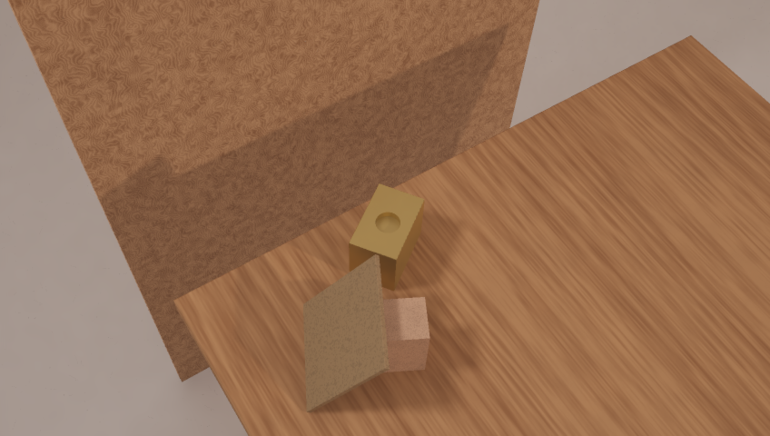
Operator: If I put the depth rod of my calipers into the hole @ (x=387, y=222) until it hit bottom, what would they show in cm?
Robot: 0.9
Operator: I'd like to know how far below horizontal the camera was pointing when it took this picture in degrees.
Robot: 57
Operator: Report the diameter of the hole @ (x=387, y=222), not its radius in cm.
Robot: 3.0
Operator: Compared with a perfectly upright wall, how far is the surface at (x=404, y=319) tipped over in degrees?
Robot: 90
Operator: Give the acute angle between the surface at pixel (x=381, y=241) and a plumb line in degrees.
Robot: 90
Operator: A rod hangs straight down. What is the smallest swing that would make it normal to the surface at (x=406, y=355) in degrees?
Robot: 90
